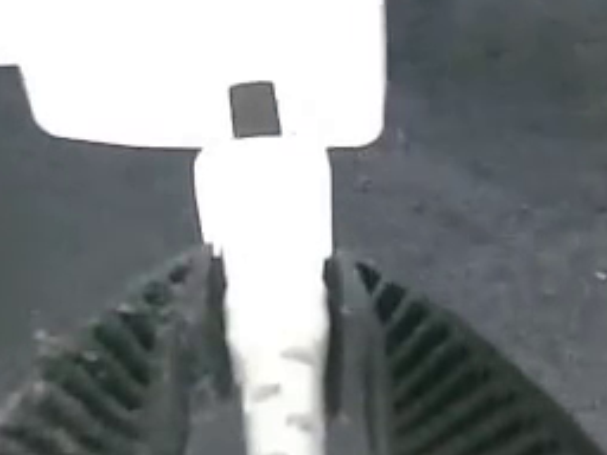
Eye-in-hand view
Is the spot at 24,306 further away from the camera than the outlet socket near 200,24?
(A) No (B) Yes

(B)

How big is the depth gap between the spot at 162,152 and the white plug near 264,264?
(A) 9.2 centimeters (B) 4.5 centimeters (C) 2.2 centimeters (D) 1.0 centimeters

(B)

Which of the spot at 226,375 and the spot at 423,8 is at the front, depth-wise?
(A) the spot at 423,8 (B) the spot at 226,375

(B)

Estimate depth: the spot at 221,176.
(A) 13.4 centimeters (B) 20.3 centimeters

(A)

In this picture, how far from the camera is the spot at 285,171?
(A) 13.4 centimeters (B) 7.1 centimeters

(A)

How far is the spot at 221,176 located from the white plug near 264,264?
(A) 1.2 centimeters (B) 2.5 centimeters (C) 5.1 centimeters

(A)

